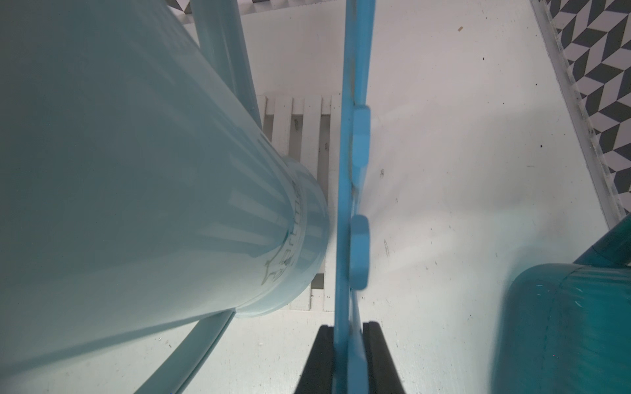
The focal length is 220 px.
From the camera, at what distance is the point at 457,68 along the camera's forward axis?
0.27 metres

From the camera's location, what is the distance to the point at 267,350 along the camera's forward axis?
0.22 metres

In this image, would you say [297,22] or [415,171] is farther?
[297,22]

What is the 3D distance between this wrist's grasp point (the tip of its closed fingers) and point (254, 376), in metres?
0.17

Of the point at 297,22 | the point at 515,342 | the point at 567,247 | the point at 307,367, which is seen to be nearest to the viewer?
the point at 307,367

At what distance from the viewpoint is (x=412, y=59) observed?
0.28 meters

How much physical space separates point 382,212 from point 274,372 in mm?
183

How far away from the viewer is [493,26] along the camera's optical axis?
11.14 inches

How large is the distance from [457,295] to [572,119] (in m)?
0.24

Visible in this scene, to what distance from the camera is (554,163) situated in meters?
0.24

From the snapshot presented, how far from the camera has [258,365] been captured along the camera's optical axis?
21.4cm

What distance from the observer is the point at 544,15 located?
0.925ft

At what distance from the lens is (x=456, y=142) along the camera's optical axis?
253mm

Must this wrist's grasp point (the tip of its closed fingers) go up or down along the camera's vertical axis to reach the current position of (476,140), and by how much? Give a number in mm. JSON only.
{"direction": "up", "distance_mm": 116}

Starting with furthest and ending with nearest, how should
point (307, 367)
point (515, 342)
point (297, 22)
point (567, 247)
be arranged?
point (297, 22)
point (567, 247)
point (515, 342)
point (307, 367)

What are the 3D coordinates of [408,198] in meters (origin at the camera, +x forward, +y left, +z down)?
(0.242, -0.094, -0.003)

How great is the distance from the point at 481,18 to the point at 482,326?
0.35m

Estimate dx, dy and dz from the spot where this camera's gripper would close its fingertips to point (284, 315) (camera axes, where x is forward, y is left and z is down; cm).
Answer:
(12.9, 4.4, 5.6)

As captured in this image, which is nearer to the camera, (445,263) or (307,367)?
(307,367)

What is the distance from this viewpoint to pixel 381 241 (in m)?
0.23

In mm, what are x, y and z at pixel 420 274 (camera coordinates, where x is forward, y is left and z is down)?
(226, -100, 70)

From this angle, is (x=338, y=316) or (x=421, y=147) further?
(x=421, y=147)

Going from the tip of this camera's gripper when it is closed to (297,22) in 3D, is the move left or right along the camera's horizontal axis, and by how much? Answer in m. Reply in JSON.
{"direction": "left", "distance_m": 0.039}

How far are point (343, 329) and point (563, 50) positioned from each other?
0.41m

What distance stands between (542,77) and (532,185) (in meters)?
0.13

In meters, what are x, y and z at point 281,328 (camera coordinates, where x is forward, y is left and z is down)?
(0.220, 0.042, 0.118)

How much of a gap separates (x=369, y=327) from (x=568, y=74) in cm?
38.2
